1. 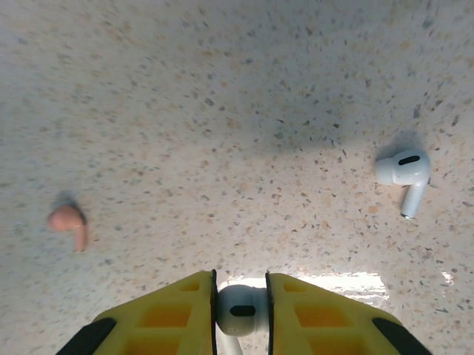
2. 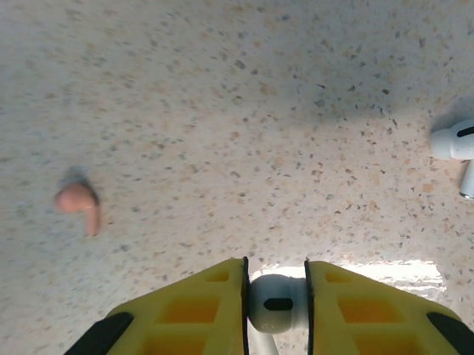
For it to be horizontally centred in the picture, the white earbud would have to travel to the left.
